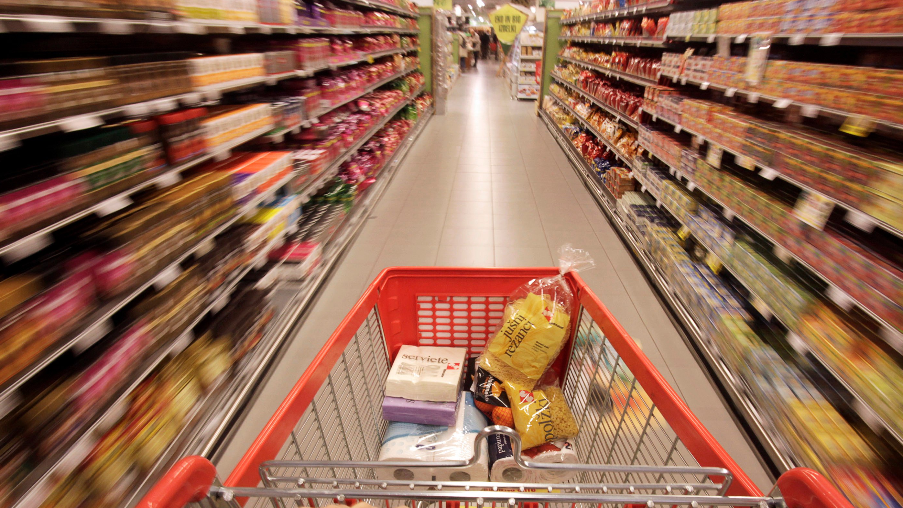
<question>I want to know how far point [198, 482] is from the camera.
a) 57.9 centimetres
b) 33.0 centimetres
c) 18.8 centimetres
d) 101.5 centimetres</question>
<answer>a)</answer>
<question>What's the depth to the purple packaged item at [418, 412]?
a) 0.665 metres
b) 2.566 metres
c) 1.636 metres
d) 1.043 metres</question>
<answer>d)</answer>
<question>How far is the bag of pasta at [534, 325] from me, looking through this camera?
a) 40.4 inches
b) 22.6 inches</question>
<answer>a)</answer>
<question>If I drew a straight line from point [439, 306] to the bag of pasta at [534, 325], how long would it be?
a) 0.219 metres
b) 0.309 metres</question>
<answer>a)</answer>
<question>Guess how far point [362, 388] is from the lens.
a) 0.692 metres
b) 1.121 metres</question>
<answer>b)</answer>
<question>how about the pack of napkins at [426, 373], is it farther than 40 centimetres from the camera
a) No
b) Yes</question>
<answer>b)</answer>
